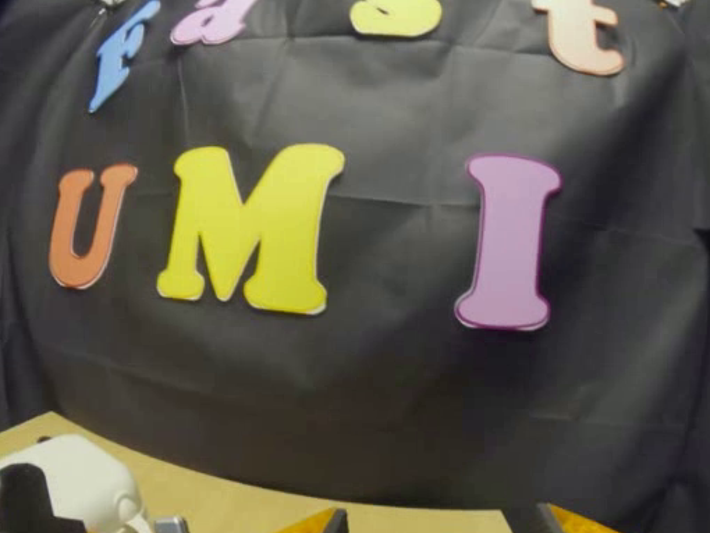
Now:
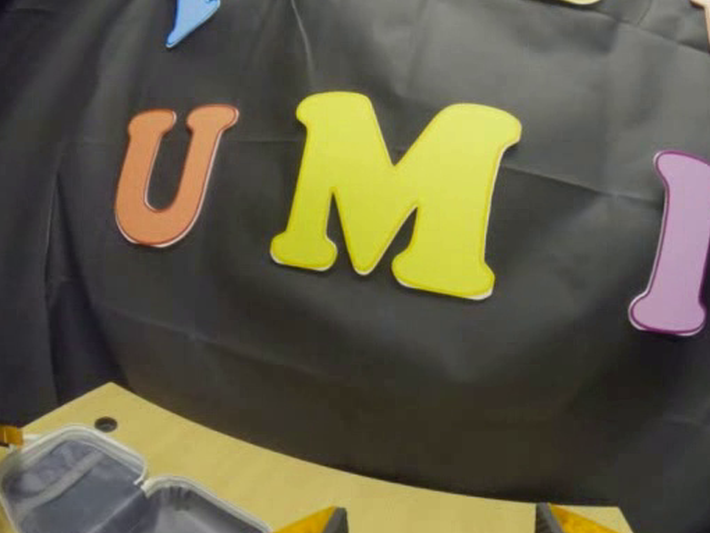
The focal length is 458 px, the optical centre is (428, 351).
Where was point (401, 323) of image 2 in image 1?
[255, 340]
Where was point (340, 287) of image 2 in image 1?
[208, 313]
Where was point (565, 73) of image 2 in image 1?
[393, 102]
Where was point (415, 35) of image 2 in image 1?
[265, 90]
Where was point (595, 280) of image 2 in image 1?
[417, 285]
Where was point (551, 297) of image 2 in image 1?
[377, 305]
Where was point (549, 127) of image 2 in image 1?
[373, 153]
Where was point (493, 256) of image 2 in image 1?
[324, 274]
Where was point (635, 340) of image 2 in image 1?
[471, 338]
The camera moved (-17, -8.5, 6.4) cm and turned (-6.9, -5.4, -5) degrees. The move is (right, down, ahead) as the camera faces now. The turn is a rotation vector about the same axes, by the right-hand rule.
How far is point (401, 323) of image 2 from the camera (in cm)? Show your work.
Same point in image 1: (255, 340)
Lens distortion: too large to triangulate
Estimated depth ≈ 68.5 cm
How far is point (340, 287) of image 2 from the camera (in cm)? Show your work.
Same point in image 1: (208, 313)
Lens distortion: too large to triangulate
Estimated depth ≈ 69.9 cm
